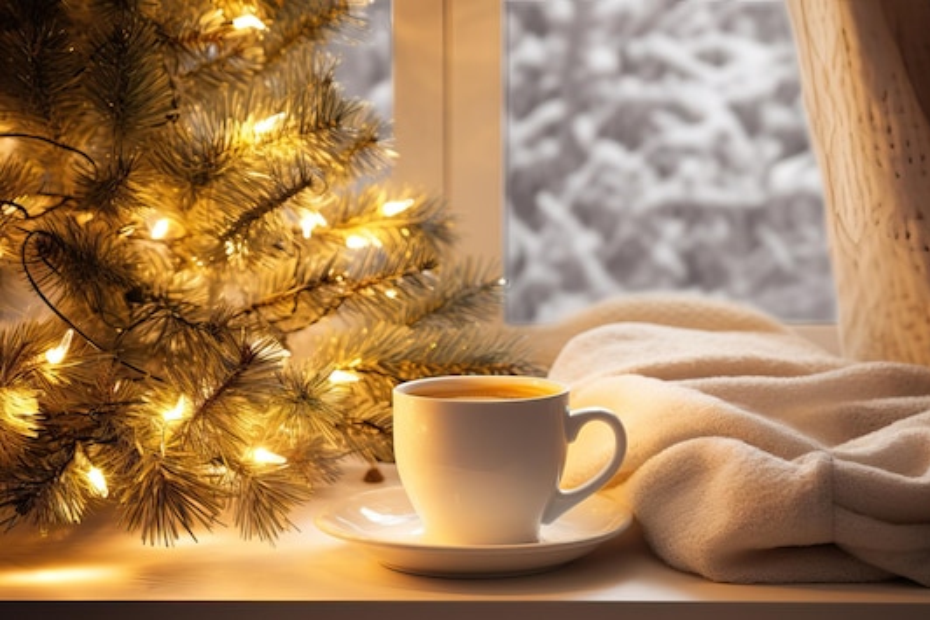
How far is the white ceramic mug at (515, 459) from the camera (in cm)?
78.3
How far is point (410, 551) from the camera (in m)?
0.806
